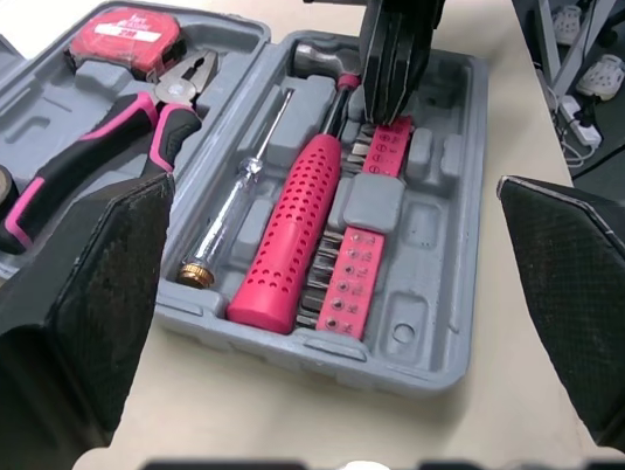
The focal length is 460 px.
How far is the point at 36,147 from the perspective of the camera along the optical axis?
0.230 meters

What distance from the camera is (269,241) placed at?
18.1 centimetres

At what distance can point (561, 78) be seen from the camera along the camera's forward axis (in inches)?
44.84

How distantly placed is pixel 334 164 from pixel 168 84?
0.350 feet

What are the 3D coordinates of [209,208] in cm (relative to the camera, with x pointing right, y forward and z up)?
(-4.4, 19.7, 1.2)

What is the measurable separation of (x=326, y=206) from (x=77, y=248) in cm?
14.1

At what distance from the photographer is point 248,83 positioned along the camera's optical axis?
24.7cm

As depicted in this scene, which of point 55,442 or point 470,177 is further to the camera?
point 470,177

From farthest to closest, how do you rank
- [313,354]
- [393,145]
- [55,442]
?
[393,145] → [313,354] → [55,442]

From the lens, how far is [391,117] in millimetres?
218

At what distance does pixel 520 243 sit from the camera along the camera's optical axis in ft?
0.303

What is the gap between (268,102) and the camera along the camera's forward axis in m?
0.242

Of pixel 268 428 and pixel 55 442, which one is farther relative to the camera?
pixel 268 428

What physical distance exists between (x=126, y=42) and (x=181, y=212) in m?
0.137

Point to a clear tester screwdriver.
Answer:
[231, 209]

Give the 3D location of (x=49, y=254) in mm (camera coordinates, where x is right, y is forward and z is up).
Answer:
(-36, 63, -3)

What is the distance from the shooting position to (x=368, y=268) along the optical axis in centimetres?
17.3

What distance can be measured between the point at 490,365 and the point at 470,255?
4.1 centimetres

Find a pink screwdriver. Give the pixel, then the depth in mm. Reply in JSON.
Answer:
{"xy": [292, 229], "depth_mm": 181}
